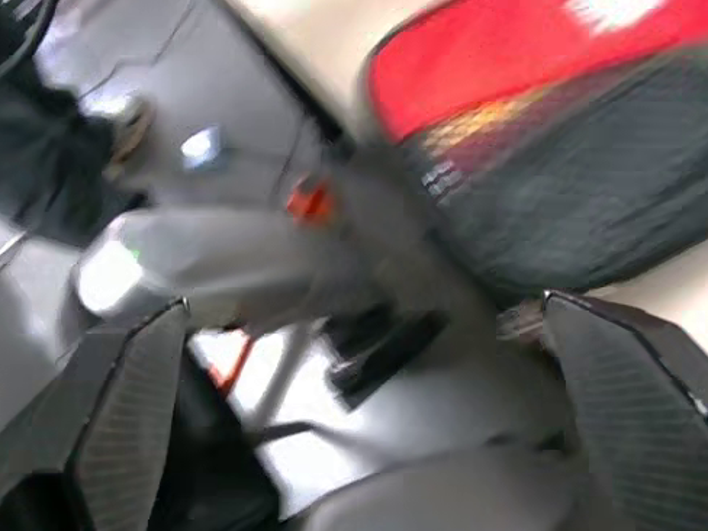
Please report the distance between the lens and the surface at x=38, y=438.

Around 61 mm

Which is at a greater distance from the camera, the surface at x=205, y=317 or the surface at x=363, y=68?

The surface at x=205, y=317

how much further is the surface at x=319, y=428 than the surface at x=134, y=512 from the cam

Around 854 mm

